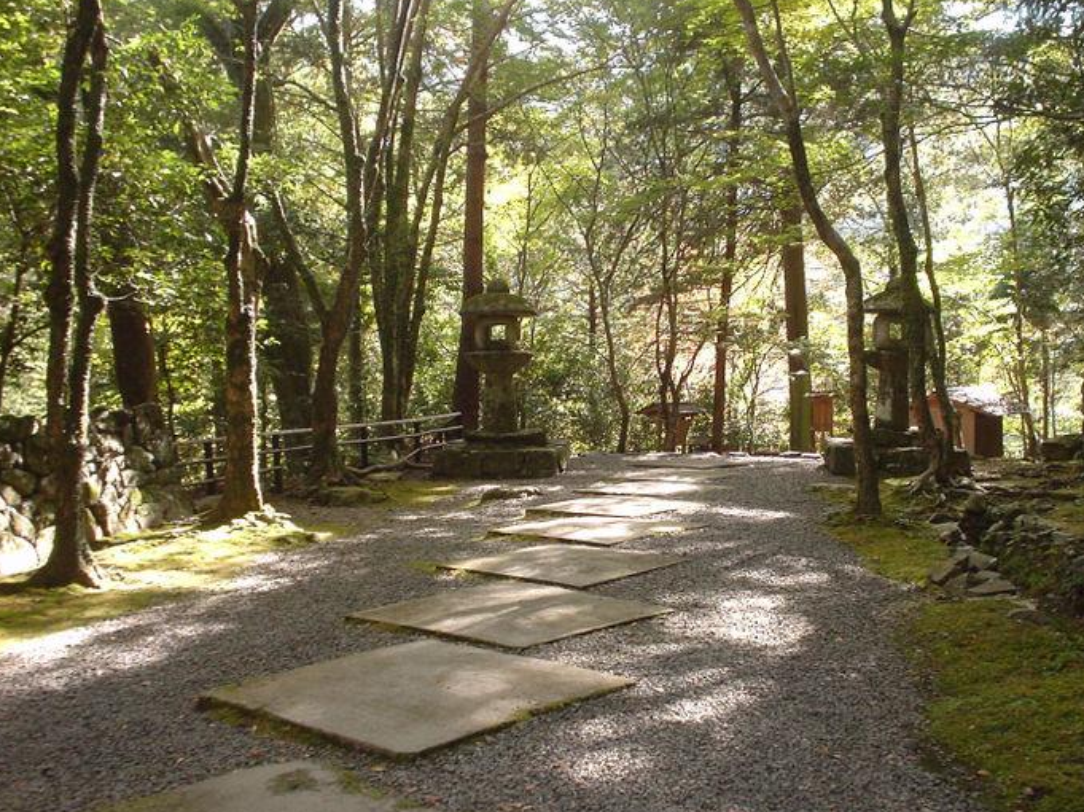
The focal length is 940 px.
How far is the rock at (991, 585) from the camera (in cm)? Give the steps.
Edge pixels: (967, 592), (1015, 587)
Actual size ≈ 26.8 cm
Size in the image = sqrt((1015 - 967)^2 + (592 - 587)^2) = 48 px
Distance = focal length * actual size / size in the image = 940 * 26.8 / 48 = 524.8 cm
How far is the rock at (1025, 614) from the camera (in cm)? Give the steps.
Edge pixels: (1008, 612), (1047, 618)
Actual size ≈ 18.9 cm
Size in the image = sqrt((1047 - 1008)^2 + (618 - 612)^2) = 39 px
Distance = focal length * actual size / size in the image = 940 * 18.9 / 39 = 455.5 cm
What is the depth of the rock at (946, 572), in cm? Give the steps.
Edge pixels: (929, 581), (968, 558)
Actual size ≈ 26.3 cm
Size in the image = sqrt((968 - 929)^2 + (581 - 558)^2) = 45 px
Distance = focal length * actual size / size in the image = 940 * 26.3 / 45 = 549.4 cm
